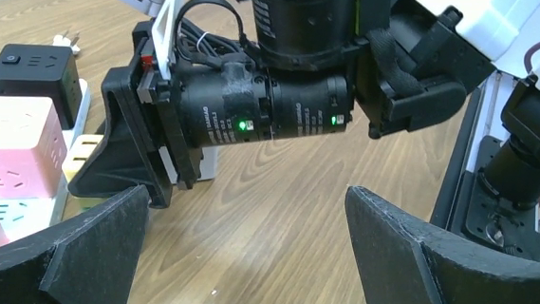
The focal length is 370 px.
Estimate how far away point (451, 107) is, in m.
0.236
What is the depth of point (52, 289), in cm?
8.2
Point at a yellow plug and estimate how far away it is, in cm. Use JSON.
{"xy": [83, 147], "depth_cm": 28.6}
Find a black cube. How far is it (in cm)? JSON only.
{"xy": [26, 70], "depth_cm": 32.3}
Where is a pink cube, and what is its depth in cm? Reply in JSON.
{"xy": [10, 151], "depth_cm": 26.4}
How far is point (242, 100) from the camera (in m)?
0.229
